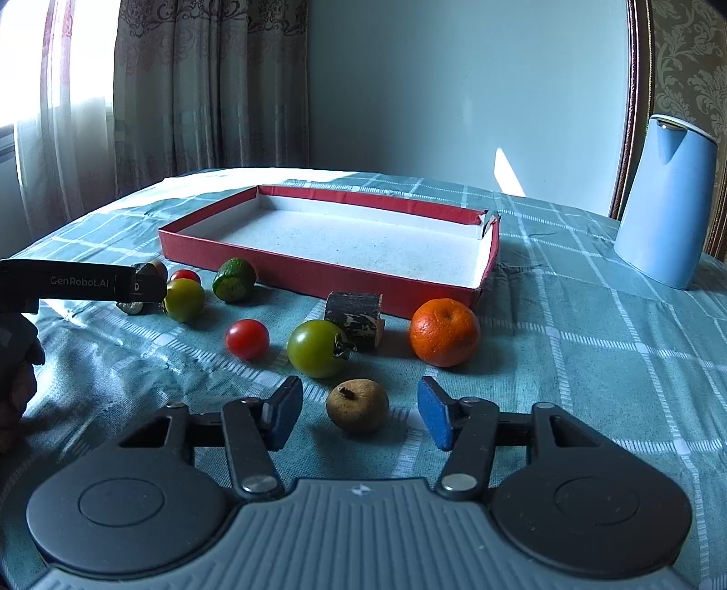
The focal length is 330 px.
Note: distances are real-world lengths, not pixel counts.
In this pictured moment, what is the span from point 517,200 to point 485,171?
0.514 m

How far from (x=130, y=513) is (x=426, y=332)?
17.4 cm

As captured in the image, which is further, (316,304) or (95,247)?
(95,247)

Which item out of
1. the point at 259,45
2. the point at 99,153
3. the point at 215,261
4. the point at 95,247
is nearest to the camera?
the point at 215,261

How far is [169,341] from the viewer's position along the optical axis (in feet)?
0.694

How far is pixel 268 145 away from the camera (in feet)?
4.006

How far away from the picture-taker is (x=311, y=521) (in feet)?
0.154

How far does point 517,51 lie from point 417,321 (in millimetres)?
1087

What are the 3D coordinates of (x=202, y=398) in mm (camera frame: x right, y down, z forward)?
(-88, 54, 172)

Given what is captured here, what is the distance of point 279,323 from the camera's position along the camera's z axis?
0.781 feet

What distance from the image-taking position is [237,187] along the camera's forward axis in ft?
1.883

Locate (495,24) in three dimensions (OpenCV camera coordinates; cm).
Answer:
(43.8, -89.7, 75.5)

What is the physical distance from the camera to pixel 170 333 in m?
0.219

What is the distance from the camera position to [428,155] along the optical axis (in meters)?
1.108

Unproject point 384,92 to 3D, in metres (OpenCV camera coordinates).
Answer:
(0.090, -0.774, 1.081)

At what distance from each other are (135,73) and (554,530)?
1.233 m

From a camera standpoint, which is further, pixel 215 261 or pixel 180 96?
pixel 180 96

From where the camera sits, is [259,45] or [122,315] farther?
[259,45]

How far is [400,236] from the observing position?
1.216ft

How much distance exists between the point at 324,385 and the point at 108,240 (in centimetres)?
40.4

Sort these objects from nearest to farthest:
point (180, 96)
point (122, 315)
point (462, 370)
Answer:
1. point (462, 370)
2. point (122, 315)
3. point (180, 96)

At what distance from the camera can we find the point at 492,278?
30.2cm

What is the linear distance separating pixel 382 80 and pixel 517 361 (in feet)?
3.972
